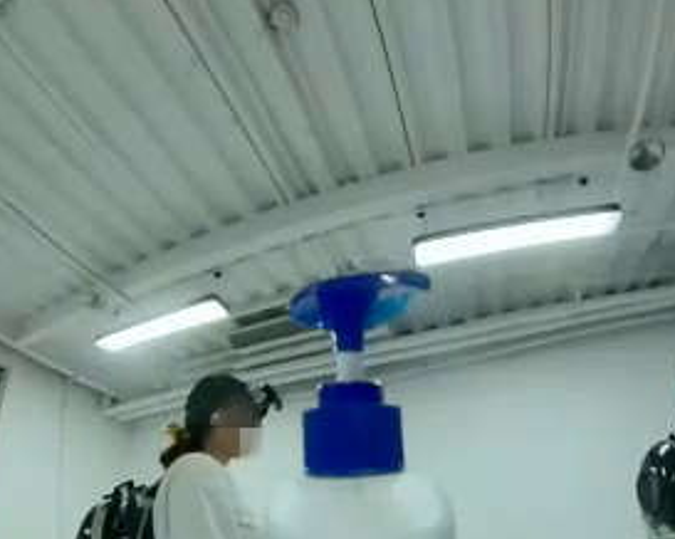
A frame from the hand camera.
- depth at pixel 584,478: 1.99 meters
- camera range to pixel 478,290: 2.77 meters
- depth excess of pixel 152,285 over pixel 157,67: 0.72 meters
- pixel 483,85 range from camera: 1.69 meters
